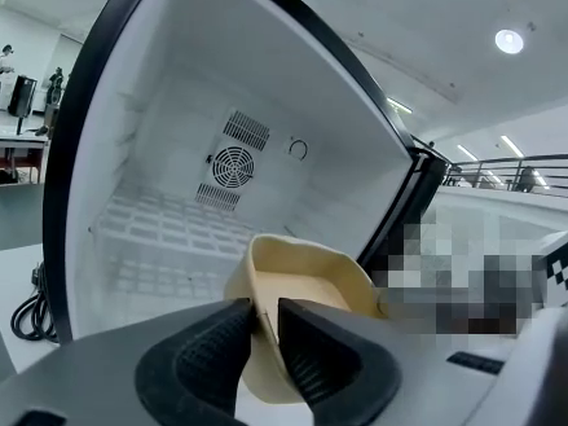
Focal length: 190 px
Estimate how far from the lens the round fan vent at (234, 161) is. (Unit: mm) ~352 millimetres
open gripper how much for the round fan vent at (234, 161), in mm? ~76 millimetres
